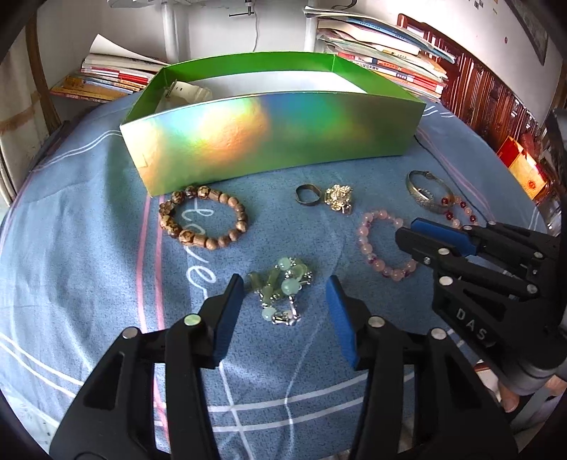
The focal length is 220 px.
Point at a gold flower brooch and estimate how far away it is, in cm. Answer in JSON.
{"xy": [338, 198], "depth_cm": 16.0}
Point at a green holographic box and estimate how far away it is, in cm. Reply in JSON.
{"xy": [268, 134], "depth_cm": 15.3}
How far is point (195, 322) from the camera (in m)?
0.073
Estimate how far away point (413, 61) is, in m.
0.311
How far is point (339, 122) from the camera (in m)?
0.161
